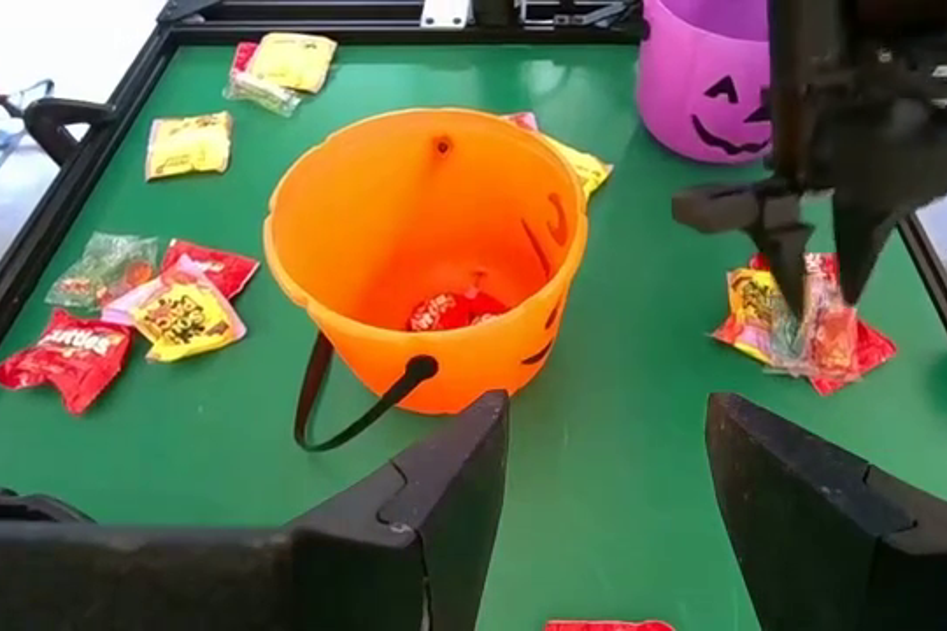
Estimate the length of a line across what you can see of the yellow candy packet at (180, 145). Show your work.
Physical size ≈ 7.7 cm
Opposite edges: (149, 149), (231, 141)
Size in the image = √((231 − 149)² + (149 − 141)²) = 82 px
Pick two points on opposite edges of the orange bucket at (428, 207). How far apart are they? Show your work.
Physical size ≈ 16.7 cm
Opposite edges: (323, 332), (567, 164)
Size in the image = √((567 − 323)² + (332 − 164)²) = 296 px
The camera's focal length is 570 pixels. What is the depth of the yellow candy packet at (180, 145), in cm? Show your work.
Depth = focal length × physical size / size in the image = 570 × 7.7 / 82 = 53.5 cm
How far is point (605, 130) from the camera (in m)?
0.558
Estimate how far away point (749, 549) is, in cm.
8.6
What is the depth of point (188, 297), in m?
0.411
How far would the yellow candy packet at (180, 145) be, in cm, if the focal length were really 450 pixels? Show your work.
Depth = focal length × physical size / size in the image = 450 × 7.7 / 82 = 42.3 cm
